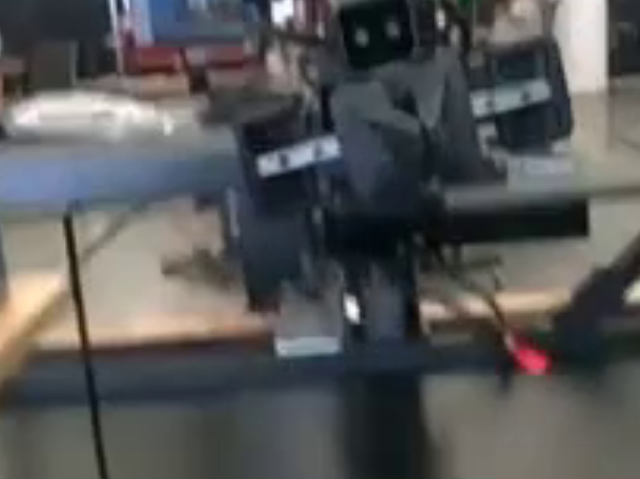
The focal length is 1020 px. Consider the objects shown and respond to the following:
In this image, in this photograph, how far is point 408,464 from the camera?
57.5 cm

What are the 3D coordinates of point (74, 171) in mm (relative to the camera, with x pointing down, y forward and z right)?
(-67, 1040, -249)

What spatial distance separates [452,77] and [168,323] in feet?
1.231

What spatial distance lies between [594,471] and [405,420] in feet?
0.436

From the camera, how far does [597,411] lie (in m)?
0.638

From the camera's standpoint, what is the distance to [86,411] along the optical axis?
709 millimetres

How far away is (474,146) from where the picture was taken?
1.939 feet

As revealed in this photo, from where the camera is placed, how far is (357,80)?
1.877ft

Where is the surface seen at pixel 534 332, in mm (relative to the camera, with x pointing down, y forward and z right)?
(71, 769, 161)

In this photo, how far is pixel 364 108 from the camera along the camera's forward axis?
1.837 feet

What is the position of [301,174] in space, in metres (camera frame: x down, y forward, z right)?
(-0.036, 0.591, -0.011)

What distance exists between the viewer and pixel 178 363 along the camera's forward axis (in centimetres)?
77.1

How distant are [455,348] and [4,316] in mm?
420

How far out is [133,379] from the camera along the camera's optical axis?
0.761 metres

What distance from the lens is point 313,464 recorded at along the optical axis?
0.584 metres
